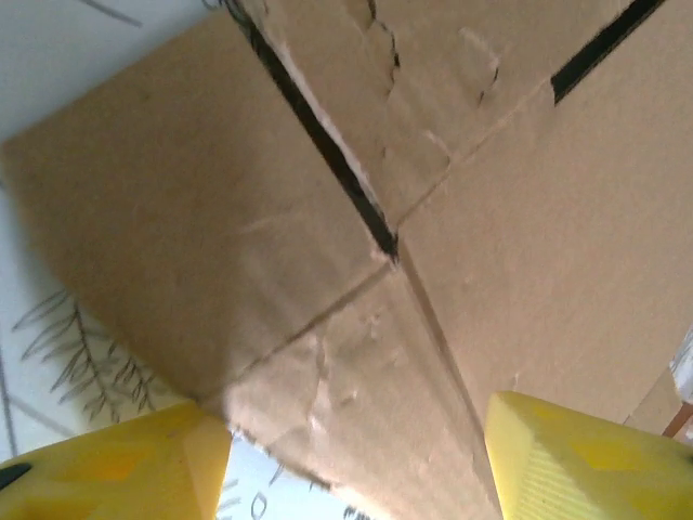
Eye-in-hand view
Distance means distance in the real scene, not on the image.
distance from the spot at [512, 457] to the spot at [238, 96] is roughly 88mm
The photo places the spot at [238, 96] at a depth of 69mm.
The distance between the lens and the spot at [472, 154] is 94mm.
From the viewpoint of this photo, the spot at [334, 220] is 83mm away.
